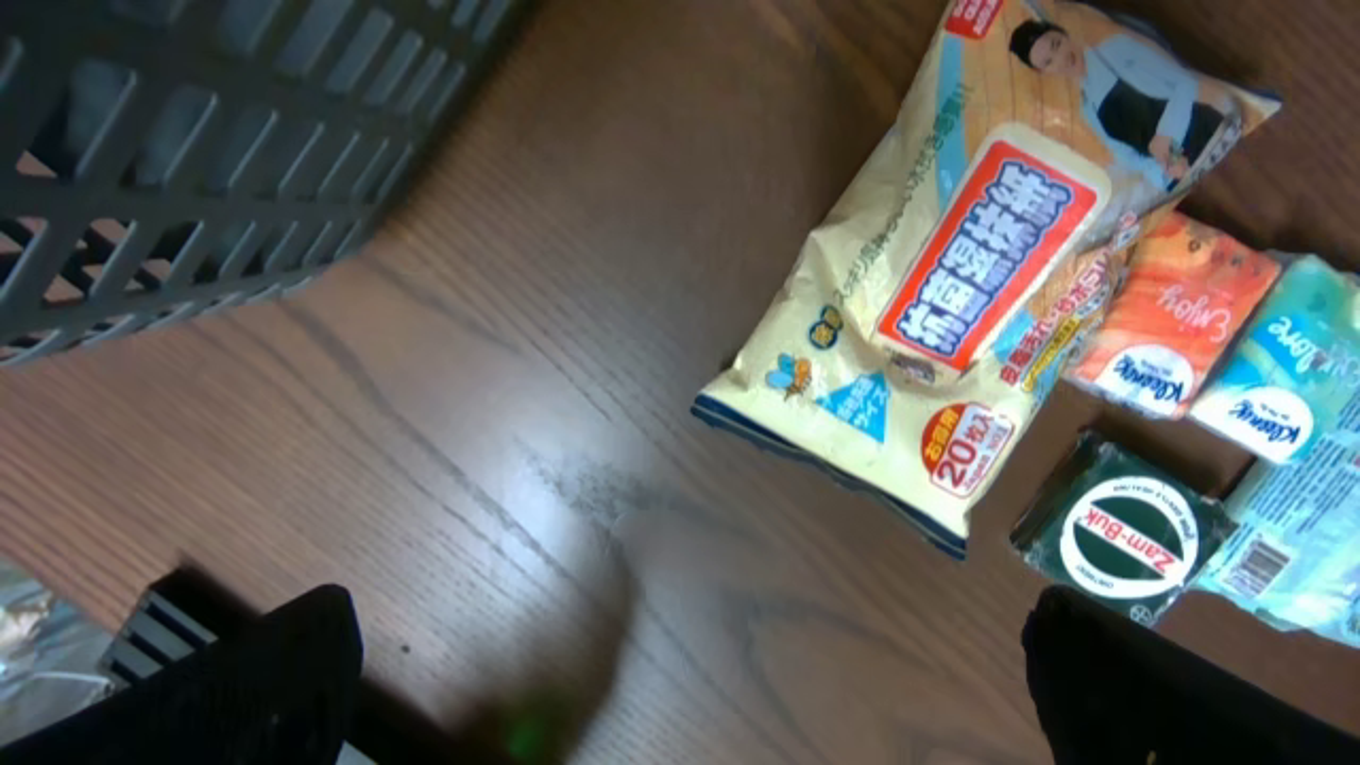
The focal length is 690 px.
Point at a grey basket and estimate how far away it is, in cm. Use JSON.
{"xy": [219, 126], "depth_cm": 16.6}
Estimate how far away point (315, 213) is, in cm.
24.0
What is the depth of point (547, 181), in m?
0.309
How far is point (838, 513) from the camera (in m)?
0.324
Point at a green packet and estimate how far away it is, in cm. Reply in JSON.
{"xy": [1120, 532], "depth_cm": 28.8}
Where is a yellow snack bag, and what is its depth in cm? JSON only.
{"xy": [1059, 128], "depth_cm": 23.9}
